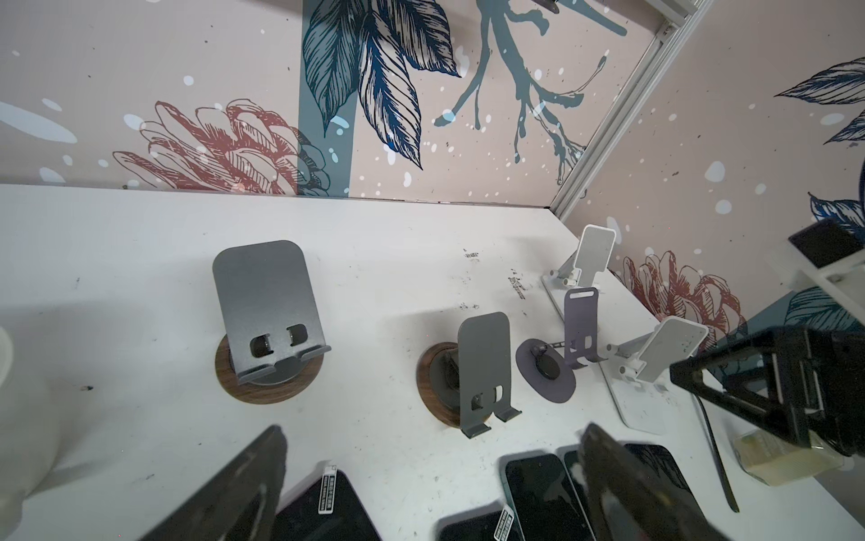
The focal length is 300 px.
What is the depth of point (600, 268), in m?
0.49
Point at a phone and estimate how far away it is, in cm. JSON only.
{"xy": [548, 508], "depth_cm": 27.4}
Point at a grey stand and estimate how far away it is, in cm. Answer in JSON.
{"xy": [275, 331], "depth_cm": 25.1}
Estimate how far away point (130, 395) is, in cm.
24.1
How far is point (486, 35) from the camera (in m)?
0.49
